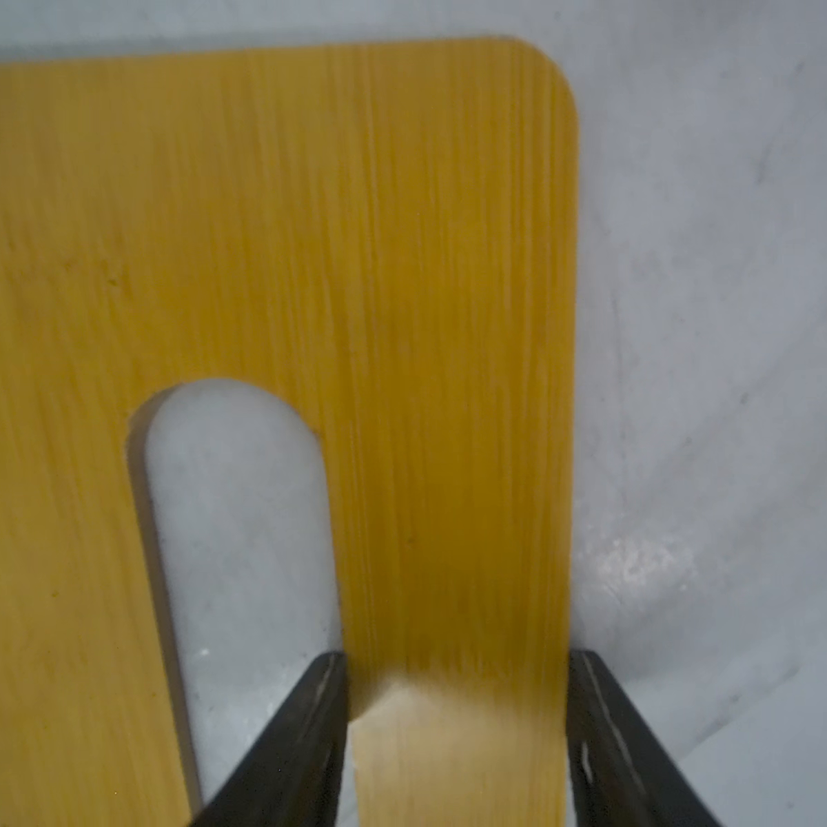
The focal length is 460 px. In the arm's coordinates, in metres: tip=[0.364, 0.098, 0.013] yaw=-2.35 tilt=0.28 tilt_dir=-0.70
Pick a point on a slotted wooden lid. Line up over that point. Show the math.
Slotted wooden lid: at (100, 250)
Where the gripper would land: (460, 678)
Gap right in the image ≈ -0.061 m
Gap up in the image ≈ 0.077 m
Image right, in the arm's axes = (cos(yaw), sin(yaw)) = (cos(-2.35), sin(-2.35)) = (-0.703, -0.711)
Image up, in the arm's axes = (-sin(yaw), cos(yaw)) = (0.711, -0.703)
Move = gap right × image right + gap up × image up = -0.061 × (-0.703, -0.711) + 0.077 × (0.711, -0.703) = (0.098, -0.011) m
New position = tip + move = (0.364, 0.098) + (0.098, -0.011) = (0.462, 0.087) m
Length of the move = √(0.098² + (-0.011)²) = 0.099 m
Lined up before moving (within 0.02 m)? 0.099 ≥ 0.02, so no
